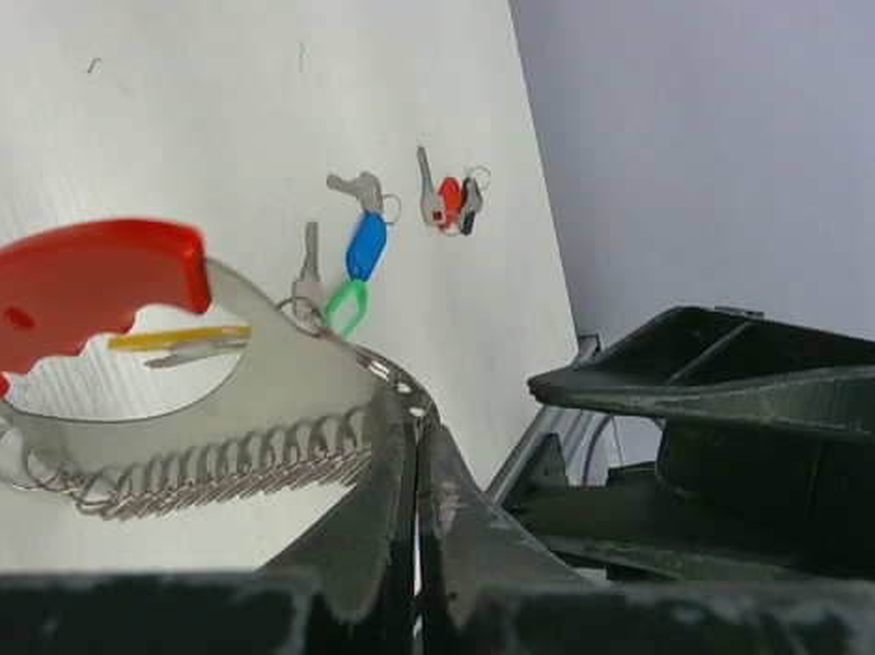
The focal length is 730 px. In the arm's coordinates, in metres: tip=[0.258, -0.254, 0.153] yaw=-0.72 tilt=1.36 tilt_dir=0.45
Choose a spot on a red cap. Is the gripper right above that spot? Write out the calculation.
Red cap: pixel (64, 293)
Going straight down, the gripper lands at: (265, 445)
Error right in the picture ≈ -0.043 m
Error up in the picture ≈ 0.028 m
Picture right, in the arm's axes = (cos(yaw), sin(yaw)) = (cos(-0.72), sin(-0.72)) = (0.752, -0.659)
Picture up, in the arm's axes = (-sin(yaw), cos(yaw)) = (0.659, 0.752)
Move = error right × picture right + error up × picture up = -0.043 × (0.752, -0.659) + 0.028 × (0.659, 0.752) = (-0.014, 0.049) m
Goal = tip + move = (0.258, -0.254) + (-0.014, 0.049) = (0.244, -0.205) m
Length of the move = √((-0.014)² + 0.049²) = 0.051 m
Lined up (within 0.02 m)? 0.051 ≥ 0.02, so no
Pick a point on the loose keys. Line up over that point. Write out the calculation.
Loose keys: pixel (364, 241)
Going straight down, the gripper lands at: (265, 445)
Error right in the picture ≈ 0.187 m
Error up in the picture ≈ 0.134 m
Picture right, in the arm's axes = (cos(yaw), sin(yaw)) = (cos(-0.72), sin(-0.72)) = (0.752, -0.659)
Picture up, in the arm's axes = (-sin(yaw), cos(yaw)) = (0.659, 0.752)
Move = error right × picture right + error up × picture up = 0.187 × (0.752, -0.659) + 0.134 × (0.659, 0.752) = (0.229, -0.022) m
Goal = tip + move = (0.258, -0.254) + (0.229, -0.022) = (0.487, -0.276) m
Length of the move = √(0.229² + (-0.022)²) = 0.230 m
Lined up before moving (within 0.02 m)? 0.230 ≥ 0.02, so no
